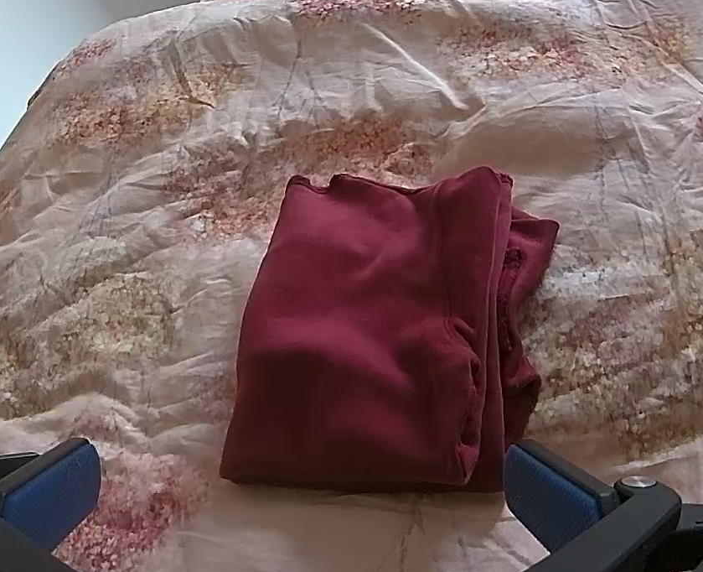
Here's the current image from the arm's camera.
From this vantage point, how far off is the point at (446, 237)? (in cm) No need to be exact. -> 49
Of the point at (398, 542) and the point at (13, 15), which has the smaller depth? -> point at (398, 542)
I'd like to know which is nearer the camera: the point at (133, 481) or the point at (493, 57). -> point at (133, 481)
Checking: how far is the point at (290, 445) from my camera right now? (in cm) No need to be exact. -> 44
